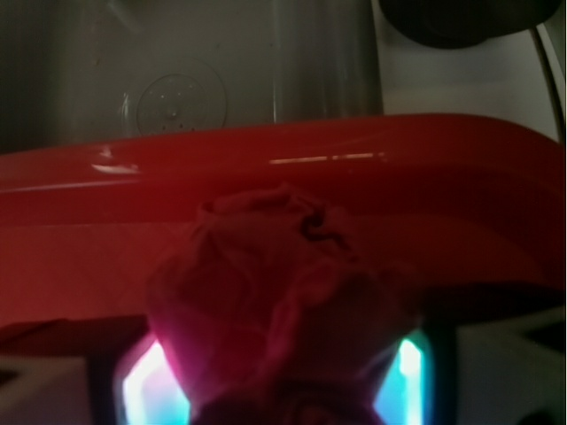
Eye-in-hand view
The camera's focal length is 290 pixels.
Say the depth of the spot at pixel (76,237).
(a) 8.4 cm (b) 12.6 cm (c) 5.7 cm (d) 3.8 cm
=> a
From this vantage point, how far off is the spot at pixel (48,268)?
(a) 2.1 cm (b) 8.6 cm (c) 4.2 cm
=> b
what is distance of the spot at pixel (27,159) to the camera
(a) 12.8 cm (b) 7.4 cm
=> b
Find the distance between the spot at pixel (14,266) and the camera.
(a) 5.8 cm (b) 8.7 cm
=> b
Where along the depth axis is the spot at pixel (73,289), counting from the camera?
(a) 8.4 cm (b) 15.9 cm
=> a
